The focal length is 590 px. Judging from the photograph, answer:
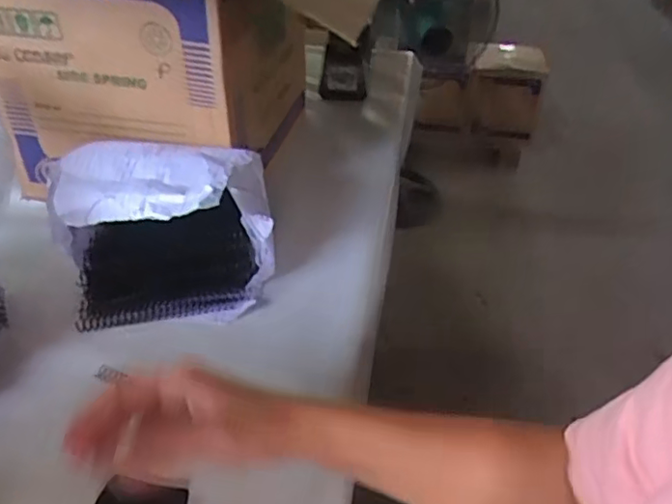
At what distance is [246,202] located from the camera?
21.73 inches

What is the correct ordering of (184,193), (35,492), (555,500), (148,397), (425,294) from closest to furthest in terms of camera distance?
(148,397) < (555,500) < (35,492) < (184,193) < (425,294)

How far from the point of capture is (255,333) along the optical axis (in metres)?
0.555

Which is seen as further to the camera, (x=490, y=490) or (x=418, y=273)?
(x=418, y=273)

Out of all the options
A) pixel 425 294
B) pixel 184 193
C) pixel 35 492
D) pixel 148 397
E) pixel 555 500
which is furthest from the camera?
pixel 425 294

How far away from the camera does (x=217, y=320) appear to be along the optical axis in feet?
1.848

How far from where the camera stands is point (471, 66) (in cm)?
197.6

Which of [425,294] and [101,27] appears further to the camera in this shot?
[425,294]

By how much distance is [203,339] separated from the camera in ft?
1.805

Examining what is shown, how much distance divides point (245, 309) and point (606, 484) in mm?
351

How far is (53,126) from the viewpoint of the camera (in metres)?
0.630

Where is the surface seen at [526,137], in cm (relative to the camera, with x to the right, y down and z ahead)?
(73.7, -44.2, 230.0)

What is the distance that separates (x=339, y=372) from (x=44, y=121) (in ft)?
1.332

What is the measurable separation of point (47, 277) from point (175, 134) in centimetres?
19.2

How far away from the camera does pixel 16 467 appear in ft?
1.480

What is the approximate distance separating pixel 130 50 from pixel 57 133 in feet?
0.459

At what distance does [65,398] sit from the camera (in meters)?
0.496

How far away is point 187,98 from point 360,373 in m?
0.312

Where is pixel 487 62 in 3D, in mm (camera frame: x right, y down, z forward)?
(516, -648, 2033)

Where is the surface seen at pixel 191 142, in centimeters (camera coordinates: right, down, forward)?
(-14.7, -11.1, 60.4)

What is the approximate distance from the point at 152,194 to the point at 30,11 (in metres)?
0.217

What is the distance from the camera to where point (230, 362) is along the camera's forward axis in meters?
0.544

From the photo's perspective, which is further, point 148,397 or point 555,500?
point 555,500
